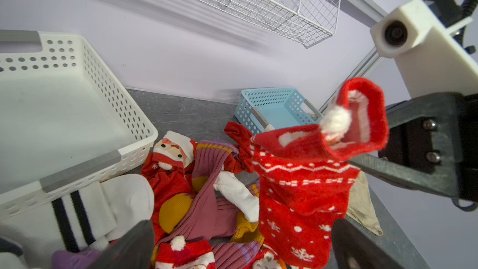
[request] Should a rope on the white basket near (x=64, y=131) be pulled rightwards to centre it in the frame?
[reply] yes
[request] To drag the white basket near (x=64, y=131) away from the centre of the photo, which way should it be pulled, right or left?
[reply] left
